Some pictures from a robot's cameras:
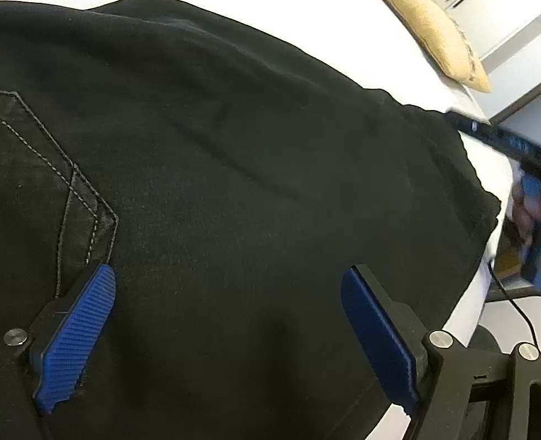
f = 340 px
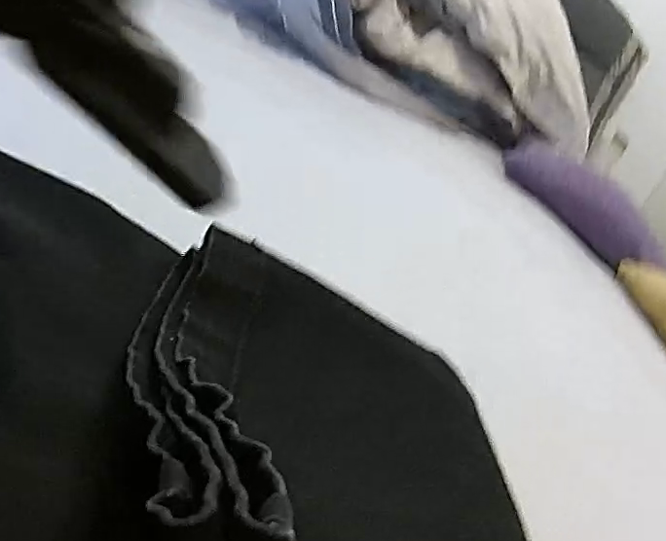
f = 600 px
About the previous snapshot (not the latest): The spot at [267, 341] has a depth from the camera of 15 centimetres.
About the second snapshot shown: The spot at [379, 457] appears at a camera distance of 24 centimetres.
